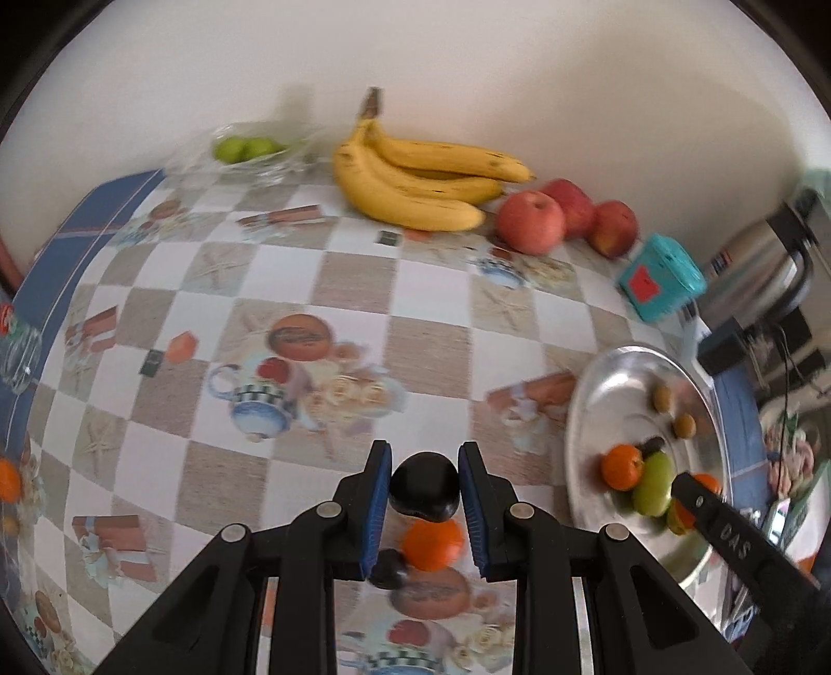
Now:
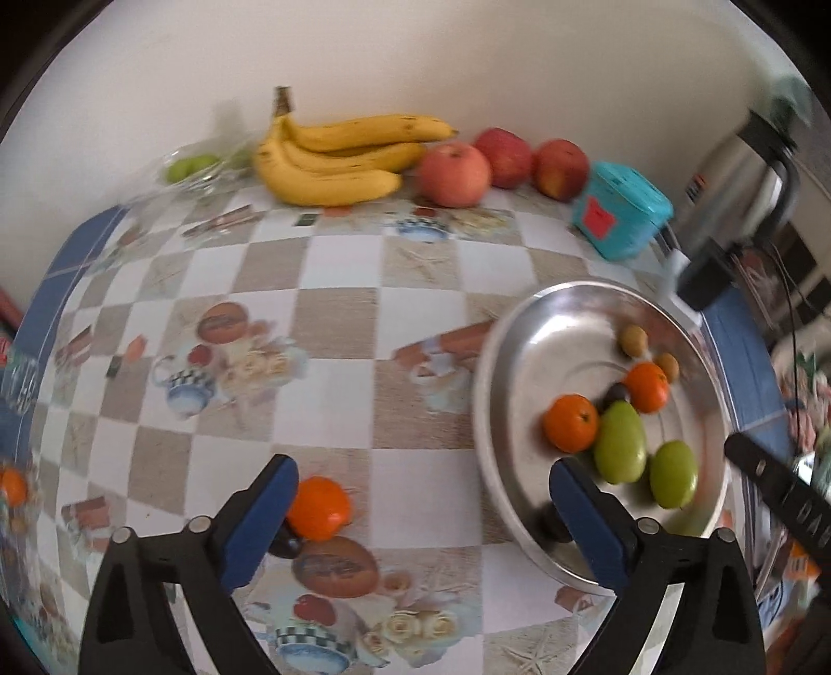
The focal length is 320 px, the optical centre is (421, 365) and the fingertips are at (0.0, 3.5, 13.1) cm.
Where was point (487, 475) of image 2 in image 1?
[575, 509]
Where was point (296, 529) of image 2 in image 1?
[407, 558]
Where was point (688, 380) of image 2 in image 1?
[700, 435]
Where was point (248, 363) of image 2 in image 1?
[338, 388]
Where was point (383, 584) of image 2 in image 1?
[474, 604]
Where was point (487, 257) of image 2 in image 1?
[558, 310]
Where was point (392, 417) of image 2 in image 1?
[486, 455]
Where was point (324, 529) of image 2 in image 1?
[436, 559]
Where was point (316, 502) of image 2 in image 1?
[432, 533]
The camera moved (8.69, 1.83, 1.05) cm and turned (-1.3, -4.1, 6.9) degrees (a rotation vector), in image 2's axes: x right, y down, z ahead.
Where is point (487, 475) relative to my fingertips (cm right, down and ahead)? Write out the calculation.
Same point in image 1: (575, 509)
Lens distortion: too large to triangulate
Depth ≈ 15.7 cm
Right of the camera ≈ 3.5 cm
Down from the camera ≈ 5.7 cm
Offset = (right, down, depth) − fingertips = (3.5, 5.7, 15.7) − (0.0, 3.5, 13.1) = (3.5, 2.2, 2.6) cm
If I closed now, would that point be between the fingertips? no
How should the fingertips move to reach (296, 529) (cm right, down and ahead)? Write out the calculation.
Same point in image 1: (407, 558)
Lens distortion: too large to triangulate
Depth ≈ 14.7 cm
Right of the camera ≈ -6.7 cm
Down from the camera ≈ 8.8 cm
Offset = (right, down, depth) − fingertips = (-6.7, 8.8, 14.7) − (0.0, 3.5, 13.1) = (-6.7, 5.3, 1.6) cm
If I closed now, would that point be between the fingertips? no
